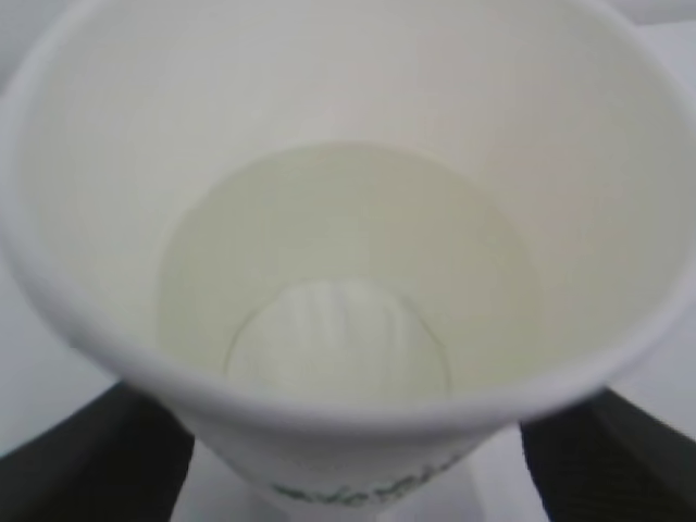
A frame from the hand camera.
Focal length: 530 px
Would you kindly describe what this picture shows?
It shows a close-up view into a white cup, with dark gripper fingers at the lower left and lower right and a pale background behind it.
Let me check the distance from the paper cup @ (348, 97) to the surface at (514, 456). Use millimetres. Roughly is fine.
I get 110 mm.
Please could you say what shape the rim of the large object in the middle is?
The rim is round.
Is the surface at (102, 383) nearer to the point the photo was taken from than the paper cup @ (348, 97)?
no
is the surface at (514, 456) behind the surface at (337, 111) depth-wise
yes
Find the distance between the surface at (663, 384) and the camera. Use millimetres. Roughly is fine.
Depth: 170 mm.
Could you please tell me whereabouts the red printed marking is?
The printed marking is actually green rather than red, and it is low down on the outside of the cup.
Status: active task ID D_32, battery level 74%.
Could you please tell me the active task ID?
The active task ID is D_32.
